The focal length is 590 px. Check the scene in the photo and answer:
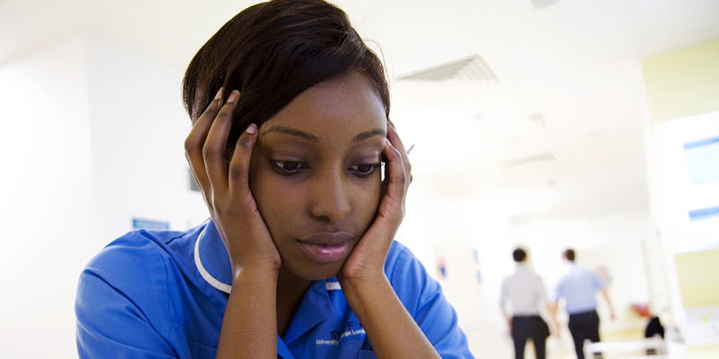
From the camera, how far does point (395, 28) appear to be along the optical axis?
4.28m

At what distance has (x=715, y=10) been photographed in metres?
4.35

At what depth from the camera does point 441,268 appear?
36.0 feet

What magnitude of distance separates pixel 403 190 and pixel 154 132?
346 centimetres

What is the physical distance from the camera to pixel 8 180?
4.02 metres

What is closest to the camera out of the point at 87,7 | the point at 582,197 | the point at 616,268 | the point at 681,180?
the point at 87,7

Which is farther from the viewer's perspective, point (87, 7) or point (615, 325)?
point (615, 325)

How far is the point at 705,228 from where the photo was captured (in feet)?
13.9

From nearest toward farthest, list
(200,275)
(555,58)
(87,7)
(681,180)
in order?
(200,275) → (87,7) → (681,180) → (555,58)

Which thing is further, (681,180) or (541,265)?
(541,265)

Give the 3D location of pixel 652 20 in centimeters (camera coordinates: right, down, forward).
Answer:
(222, -121, 444)

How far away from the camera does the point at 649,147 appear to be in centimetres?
522

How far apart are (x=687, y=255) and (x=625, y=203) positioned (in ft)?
42.5

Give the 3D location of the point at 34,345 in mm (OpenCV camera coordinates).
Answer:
(-2046, 1050, 3689)

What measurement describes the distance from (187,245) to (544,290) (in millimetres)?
6167

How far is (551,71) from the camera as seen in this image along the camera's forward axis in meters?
5.50

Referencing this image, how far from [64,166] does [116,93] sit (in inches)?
23.0

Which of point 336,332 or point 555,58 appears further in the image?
point 555,58

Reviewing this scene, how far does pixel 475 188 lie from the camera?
1210 cm

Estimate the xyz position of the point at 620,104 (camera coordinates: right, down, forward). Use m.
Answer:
(3.06, -0.88, 6.86)

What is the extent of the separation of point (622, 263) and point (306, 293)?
64.3 feet

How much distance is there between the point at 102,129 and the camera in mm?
3766

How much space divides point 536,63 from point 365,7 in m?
2.06
